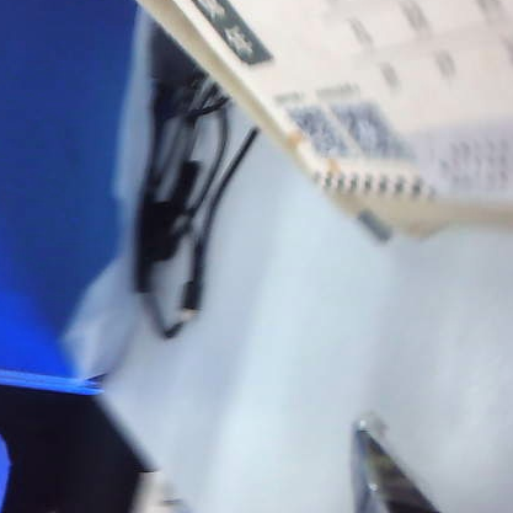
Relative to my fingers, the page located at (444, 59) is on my right.
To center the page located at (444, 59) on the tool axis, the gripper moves 45 mm to the right and 54 mm up.
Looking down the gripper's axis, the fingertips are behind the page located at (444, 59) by 34 mm.
